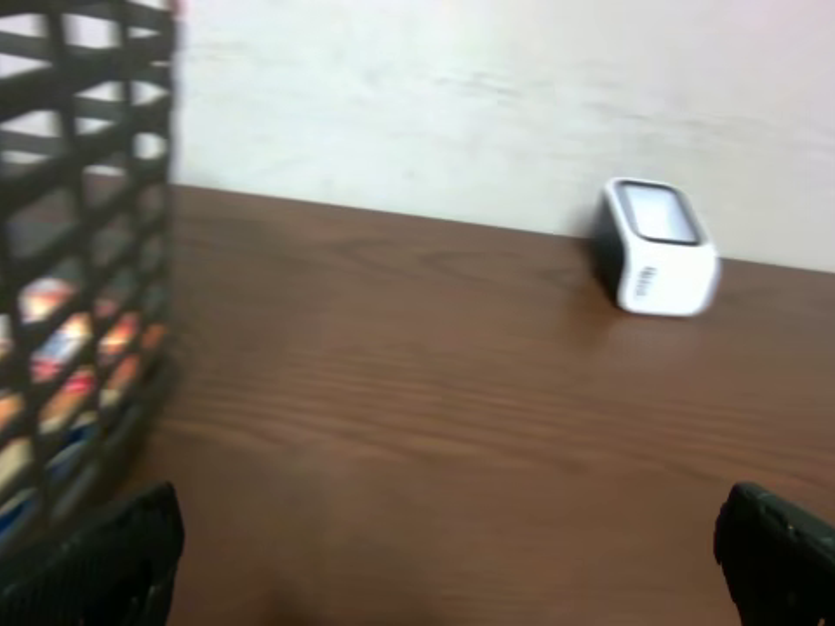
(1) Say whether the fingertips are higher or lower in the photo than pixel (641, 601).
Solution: higher
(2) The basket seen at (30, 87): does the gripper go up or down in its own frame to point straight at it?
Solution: up
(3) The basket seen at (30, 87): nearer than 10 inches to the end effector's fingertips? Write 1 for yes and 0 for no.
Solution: 1
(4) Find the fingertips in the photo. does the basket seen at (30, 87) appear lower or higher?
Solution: higher
